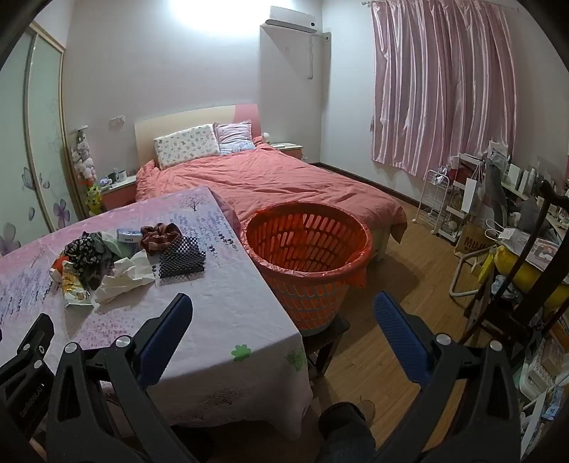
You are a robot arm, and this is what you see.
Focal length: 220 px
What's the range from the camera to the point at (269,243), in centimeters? 56.0
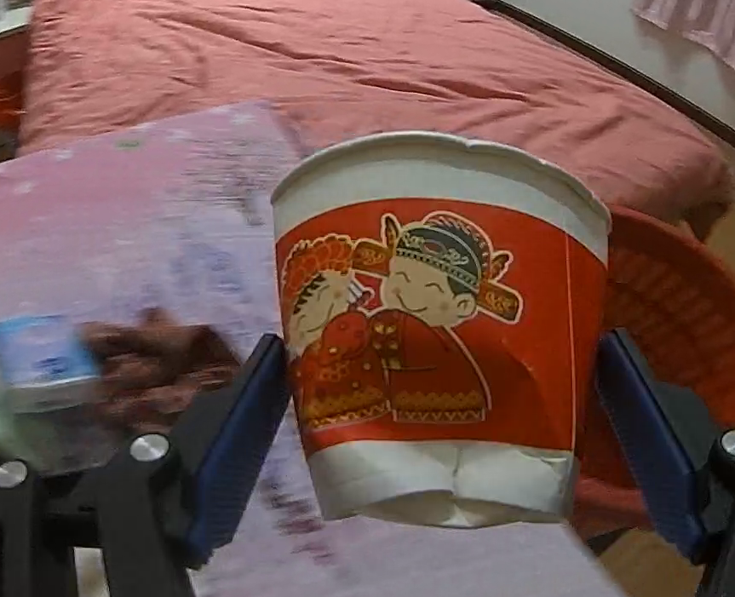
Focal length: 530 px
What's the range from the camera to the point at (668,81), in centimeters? 213.5
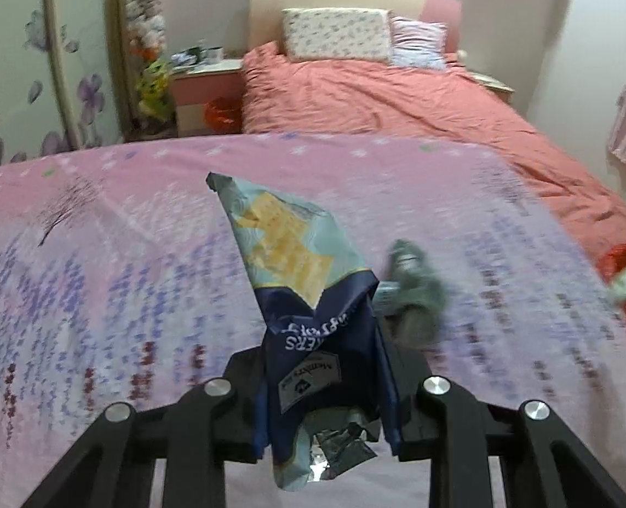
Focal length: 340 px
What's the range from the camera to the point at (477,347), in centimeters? 22.9
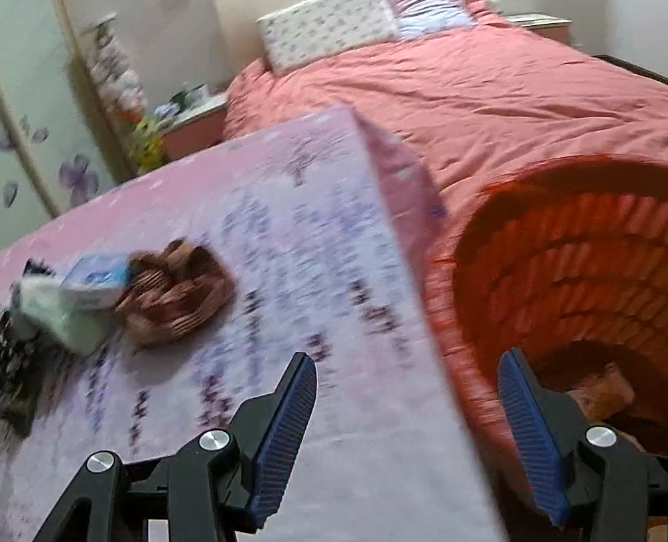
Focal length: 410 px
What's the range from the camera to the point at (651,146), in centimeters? 65.7
